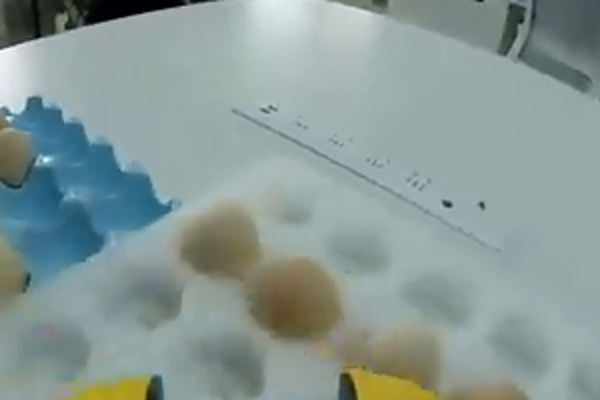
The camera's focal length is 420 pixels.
Edge to edge, the tan egg at (221, 237) spans 3.9cm.
From the camera's viewpoint, the closer of the blue egg tray at (79, 201) and the power strip at (409, 185) is the blue egg tray.
